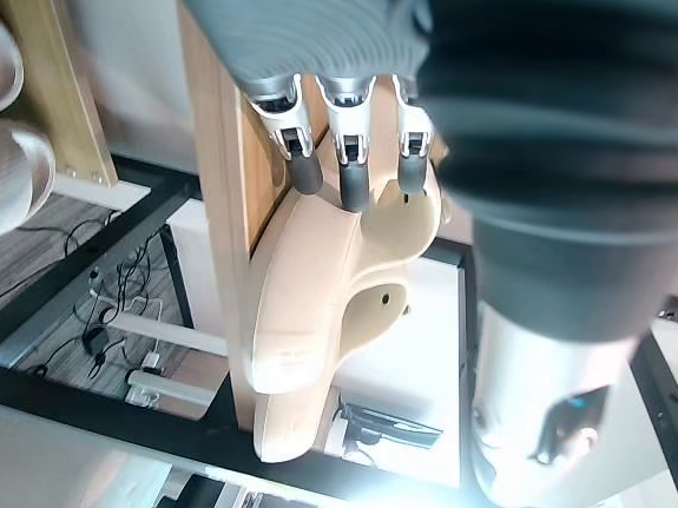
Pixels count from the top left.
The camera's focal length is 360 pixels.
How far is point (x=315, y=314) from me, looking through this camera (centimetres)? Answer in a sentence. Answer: The camera sees point (x=315, y=314) at a depth of 11.6 centimetres.
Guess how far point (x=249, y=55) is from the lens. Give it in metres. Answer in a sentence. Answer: Point (x=249, y=55) is at a depth of 0.071 metres.
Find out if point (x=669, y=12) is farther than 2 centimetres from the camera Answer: yes
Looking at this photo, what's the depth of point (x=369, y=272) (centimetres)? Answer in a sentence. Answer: The depth of point (x=369, y=272) is 20.3 centimetres.
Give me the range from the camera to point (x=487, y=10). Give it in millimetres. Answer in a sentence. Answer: Seen from the camera, point (x=487, y=10) lies at a depth of 46 millimetres.
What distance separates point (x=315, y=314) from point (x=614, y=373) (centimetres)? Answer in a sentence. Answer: Point (x=315, y=314) and point (x=614, y=373) are 8.0 centimetres apart.
